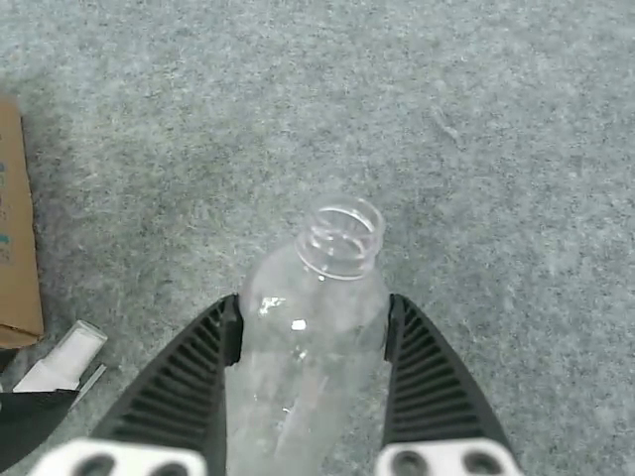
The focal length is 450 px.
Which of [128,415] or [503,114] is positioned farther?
[503,114]

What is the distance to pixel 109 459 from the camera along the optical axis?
0.241 feet

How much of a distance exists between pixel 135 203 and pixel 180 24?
5.70 inches

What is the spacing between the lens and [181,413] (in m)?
0.090

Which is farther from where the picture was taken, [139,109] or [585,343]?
[139,109]

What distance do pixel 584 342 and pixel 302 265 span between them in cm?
18.0

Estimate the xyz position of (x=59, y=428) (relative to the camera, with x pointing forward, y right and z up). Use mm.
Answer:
(225, -135, -96)

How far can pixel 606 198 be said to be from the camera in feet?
0.868

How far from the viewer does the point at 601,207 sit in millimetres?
263

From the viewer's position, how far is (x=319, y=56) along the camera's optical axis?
12.19 inches

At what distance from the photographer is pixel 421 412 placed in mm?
91

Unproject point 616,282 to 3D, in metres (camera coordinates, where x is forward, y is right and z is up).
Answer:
(0.246, 0.159, -0.024)

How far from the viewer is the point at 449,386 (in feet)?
0.317

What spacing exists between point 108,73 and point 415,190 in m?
0.223

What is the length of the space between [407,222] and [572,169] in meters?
0.108

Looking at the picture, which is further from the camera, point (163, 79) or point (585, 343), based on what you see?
point (163, 79)

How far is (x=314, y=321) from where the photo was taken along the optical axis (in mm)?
129

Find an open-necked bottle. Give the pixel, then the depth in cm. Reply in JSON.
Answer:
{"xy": [310, 338], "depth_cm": 13.0}
